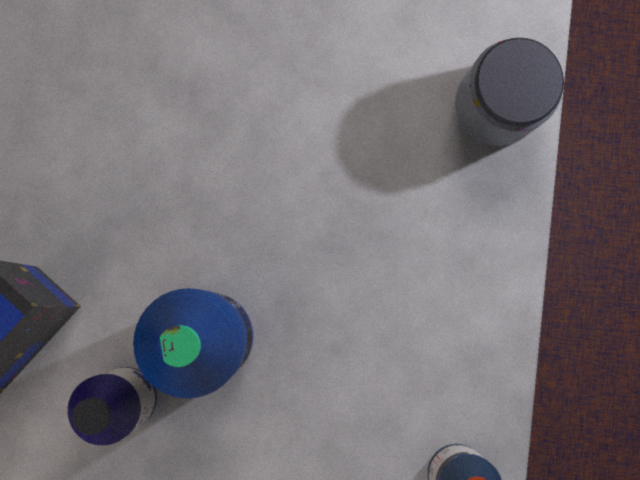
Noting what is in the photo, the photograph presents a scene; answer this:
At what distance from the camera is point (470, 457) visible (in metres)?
1.04

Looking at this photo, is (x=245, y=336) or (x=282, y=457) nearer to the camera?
(x=245, y=336)

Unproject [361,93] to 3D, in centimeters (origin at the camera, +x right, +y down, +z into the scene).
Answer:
(4.2, -14.9, 116.2)

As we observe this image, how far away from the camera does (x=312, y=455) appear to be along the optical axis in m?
1.14

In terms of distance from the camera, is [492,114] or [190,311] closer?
[190,311]

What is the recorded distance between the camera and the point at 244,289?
3.763ft

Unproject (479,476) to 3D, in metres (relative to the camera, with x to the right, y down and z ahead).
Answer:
(0.142, 0.211, 1.017)

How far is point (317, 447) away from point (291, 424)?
0.04m

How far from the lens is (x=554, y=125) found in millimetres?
1164

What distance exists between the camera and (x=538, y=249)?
1156 millimetres

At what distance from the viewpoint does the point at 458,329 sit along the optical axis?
114.9cm

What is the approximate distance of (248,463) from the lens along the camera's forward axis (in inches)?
44.74

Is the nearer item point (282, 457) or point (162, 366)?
point (162, 366)

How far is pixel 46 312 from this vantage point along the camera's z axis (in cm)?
100.5

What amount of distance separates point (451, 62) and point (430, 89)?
35mm

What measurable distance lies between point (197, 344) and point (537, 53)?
0.44 meters

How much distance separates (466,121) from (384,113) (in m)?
0.09
